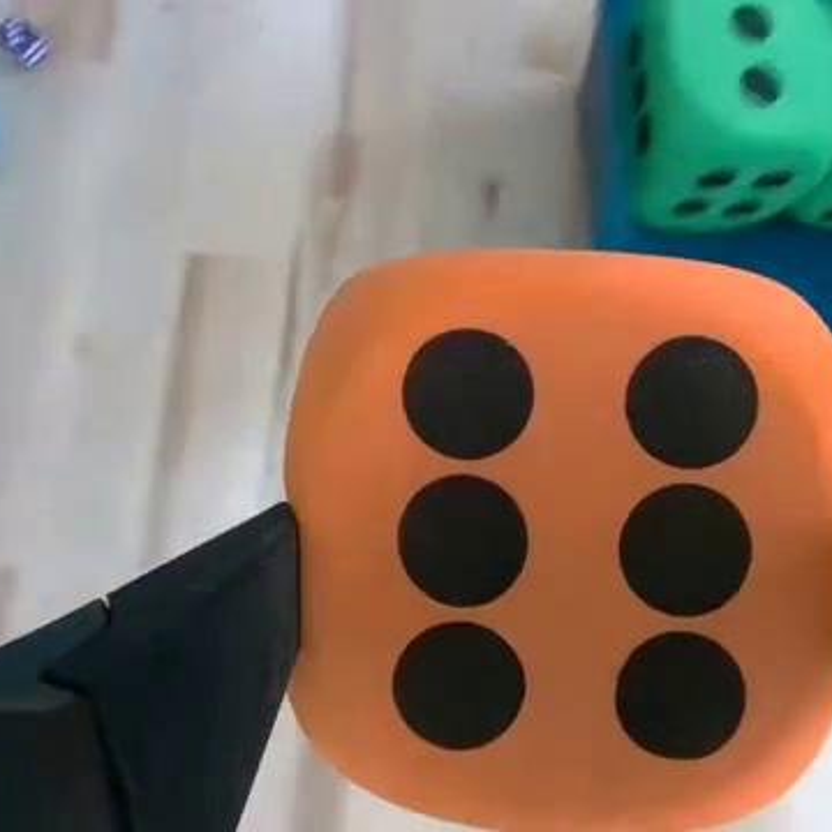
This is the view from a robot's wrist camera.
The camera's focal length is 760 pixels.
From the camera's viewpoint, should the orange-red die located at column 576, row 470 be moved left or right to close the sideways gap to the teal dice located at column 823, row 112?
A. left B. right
B.
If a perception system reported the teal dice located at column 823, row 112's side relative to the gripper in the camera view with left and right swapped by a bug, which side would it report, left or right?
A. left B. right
A.
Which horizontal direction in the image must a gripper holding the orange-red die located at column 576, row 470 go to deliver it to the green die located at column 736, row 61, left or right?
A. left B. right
B.
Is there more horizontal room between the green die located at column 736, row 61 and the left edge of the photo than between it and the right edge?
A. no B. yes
B.
